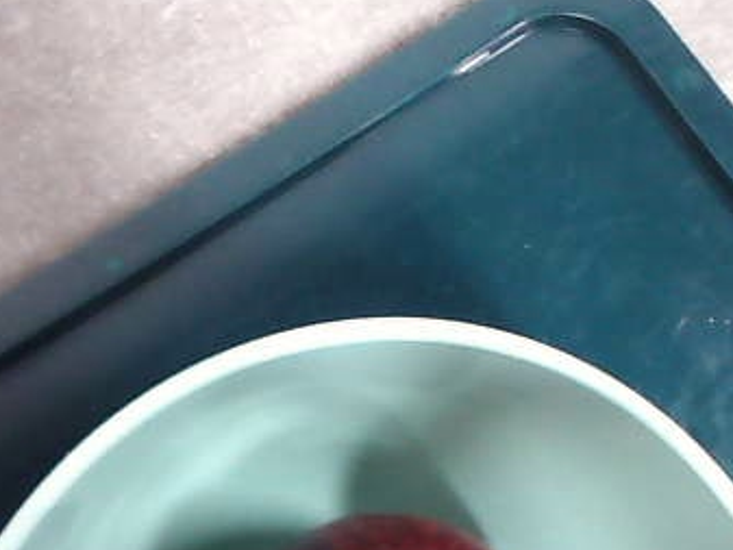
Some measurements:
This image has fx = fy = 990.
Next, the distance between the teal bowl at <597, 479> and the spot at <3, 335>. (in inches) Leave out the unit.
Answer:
4.3
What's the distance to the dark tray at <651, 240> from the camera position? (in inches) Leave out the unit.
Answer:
8.4
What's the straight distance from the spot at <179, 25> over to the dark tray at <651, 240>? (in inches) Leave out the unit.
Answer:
4.3
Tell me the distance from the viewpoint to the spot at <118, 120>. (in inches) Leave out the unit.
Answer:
8.1
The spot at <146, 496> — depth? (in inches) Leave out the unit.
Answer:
6.4
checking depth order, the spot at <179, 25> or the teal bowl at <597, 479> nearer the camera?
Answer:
teal bowl at <597, 479>
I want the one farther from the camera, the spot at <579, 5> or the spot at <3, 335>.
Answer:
spot at <579, 5>
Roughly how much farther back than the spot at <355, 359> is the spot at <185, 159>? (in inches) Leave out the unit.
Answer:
2.3
